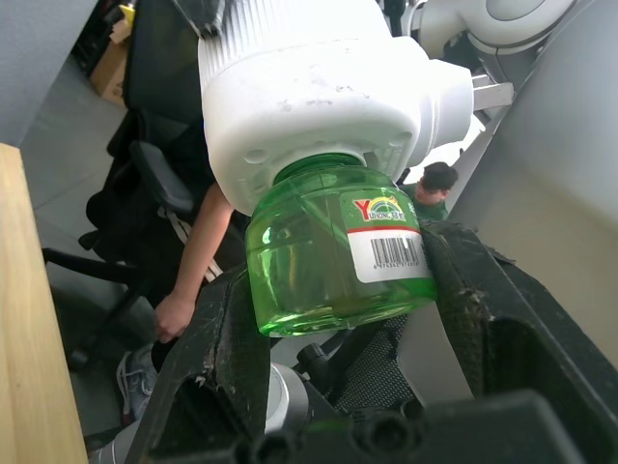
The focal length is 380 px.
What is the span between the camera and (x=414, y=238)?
82 mm

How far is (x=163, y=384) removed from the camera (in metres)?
0.063

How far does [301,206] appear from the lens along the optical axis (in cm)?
7.9

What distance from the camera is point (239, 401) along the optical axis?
70 millimetres

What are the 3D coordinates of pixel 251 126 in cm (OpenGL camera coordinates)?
(-1.3, 2.2, -8.2)

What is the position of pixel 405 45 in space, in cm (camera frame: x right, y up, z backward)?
(2.3, 4.5, -9.2)

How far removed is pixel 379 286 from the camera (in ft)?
0.242

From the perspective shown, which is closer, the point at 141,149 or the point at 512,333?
the point at 512,333

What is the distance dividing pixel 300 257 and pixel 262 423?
3.5 centimetres

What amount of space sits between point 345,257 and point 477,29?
0.258 m

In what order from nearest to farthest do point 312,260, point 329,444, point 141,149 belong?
point 329,444 < point 312,260 < point 141,149

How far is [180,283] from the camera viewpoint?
0.841 m

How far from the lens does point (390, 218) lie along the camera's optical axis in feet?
0.260

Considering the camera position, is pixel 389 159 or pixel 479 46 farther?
pixel 479 46

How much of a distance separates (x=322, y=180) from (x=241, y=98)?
2.5cm

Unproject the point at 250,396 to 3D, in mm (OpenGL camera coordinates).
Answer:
(-12, -33, -75)

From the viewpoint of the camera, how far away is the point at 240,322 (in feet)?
0.256

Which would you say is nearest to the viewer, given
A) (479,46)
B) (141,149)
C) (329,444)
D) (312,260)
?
(329,444)

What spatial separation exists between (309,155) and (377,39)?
0.100 feet

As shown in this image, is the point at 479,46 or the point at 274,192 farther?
the point at 479,46

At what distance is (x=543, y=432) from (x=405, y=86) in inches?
2.71

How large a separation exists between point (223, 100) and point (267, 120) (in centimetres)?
1.2

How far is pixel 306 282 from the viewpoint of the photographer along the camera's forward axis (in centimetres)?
7.5
